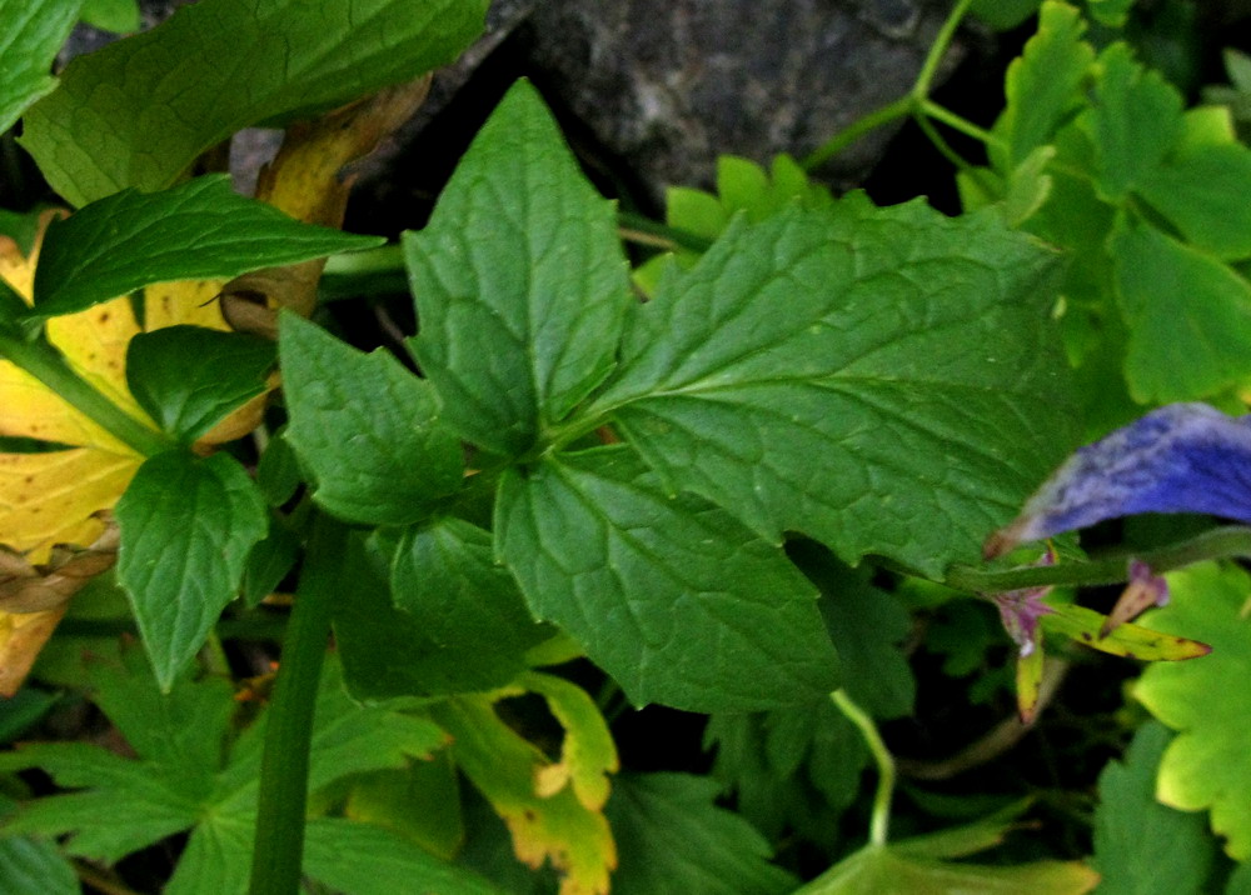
closer to viewer the small green leaflet at (517, 284) vs the green plant stalk at (881, 761) - the small green leaflet
more remote of point (452, 299) and point (143, 704) - point (143, 704)
the large serrated leaf at (853, 380) depth - 193 mm
range to point (1116, 470) - 158 mm
point (852, 75) depth value - 327 mm
estimated 3D distance, the green plant stalk at (881, 761) to the small green leaflet at (517, 284) - 116 mm
